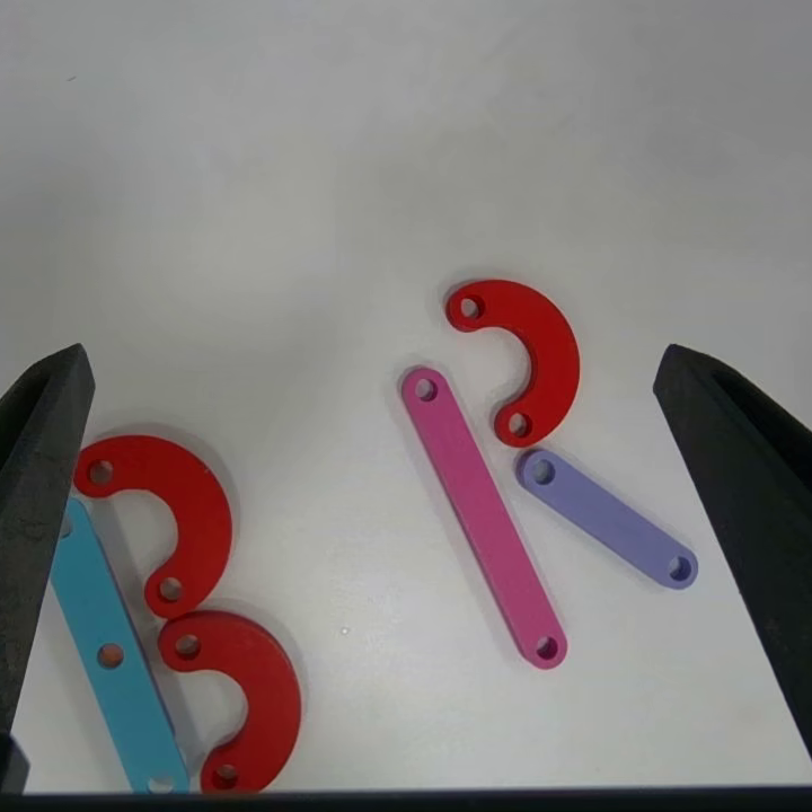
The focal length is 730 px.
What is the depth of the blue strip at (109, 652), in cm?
26.4
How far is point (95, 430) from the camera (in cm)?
27.4
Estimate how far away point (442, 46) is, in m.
0.299
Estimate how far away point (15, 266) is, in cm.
27.4
